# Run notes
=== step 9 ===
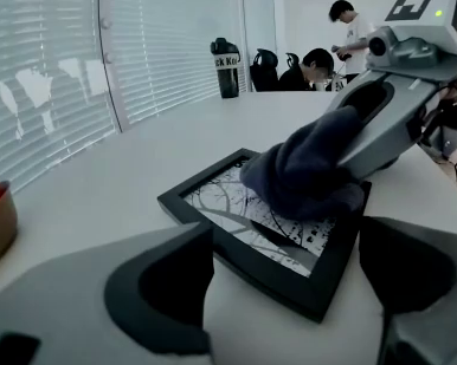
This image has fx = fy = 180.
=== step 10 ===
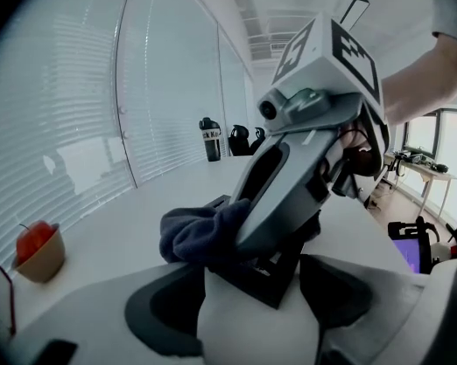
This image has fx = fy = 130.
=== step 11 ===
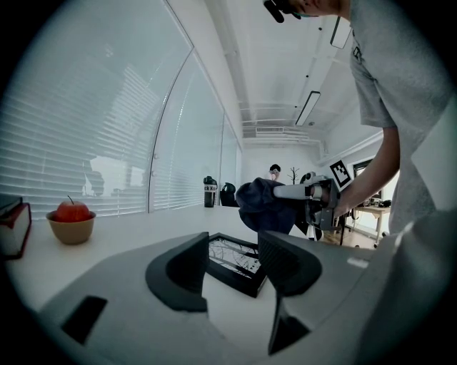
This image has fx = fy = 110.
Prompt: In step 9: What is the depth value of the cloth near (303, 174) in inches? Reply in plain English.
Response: The estimated depth of the cloth near (303, 174) from the camera is 4.3 inches.

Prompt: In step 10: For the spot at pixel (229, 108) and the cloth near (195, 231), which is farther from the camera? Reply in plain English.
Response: In terms of distance to the camera, between the spot at pixel (229, 108) and the cloth near (195, 231) the larger belongs to the spot at pixel (229, 108).

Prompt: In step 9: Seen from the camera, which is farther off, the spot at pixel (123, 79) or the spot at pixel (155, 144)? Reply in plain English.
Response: Seen from the camera, of the spot at pixel (123, 79) and the spot at pixel (155, 144) the further one is the spot at pixel (123, 79).

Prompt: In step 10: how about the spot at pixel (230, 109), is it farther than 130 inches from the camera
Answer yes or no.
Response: no

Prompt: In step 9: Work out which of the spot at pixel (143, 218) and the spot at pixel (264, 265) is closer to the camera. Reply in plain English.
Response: Out of the spot at pixel (143, 218) and the spot at pixel (264, 265), closest to the camera is the spot at pixel (264, 265).

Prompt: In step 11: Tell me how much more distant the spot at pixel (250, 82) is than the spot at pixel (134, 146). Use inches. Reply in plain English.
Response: The range offset of the spot at pixel (250, 82) beyond the spot at pixel (134, 146) is 62.2 inches.

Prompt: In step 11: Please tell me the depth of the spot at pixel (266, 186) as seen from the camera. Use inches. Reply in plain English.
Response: Looking through the camera, the spot at pixel (266, 186) is about 8.8 inches away.

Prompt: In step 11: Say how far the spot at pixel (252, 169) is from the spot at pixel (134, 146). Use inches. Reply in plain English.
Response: Going straight from the spot at pixel (252, 169) to the spot at pixel (134, 146) covers 128.8 inches.

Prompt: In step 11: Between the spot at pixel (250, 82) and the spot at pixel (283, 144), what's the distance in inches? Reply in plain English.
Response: distance from the spot at pixel (250, 82) to the spot at pixel (283, 144) is roughly 86.9 inches

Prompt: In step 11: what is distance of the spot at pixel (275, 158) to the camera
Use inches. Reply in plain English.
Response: Along the camera's viewing axis, the spot at pixel (275, 158) is 132.0 inches out.

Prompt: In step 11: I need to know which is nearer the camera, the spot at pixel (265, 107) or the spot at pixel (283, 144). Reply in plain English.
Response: Between the spot at pixel (265, 107) and the spot at pixel (283, 144), the lens is nearest to the spot at pixel (265, 107).

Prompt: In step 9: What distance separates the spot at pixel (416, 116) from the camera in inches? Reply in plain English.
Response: From the look of it, the spot at pixel (416, 116) is 2.6 inches from the camera.

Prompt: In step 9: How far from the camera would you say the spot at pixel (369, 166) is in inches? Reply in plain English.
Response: The distance from the camera to the spot at pixel (369, 166) is 3.9 inches.

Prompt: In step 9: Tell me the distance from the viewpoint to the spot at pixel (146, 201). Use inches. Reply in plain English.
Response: Relative to the camera, the spot at pixel (146, 201) sits at a depth of 7.8 inches.

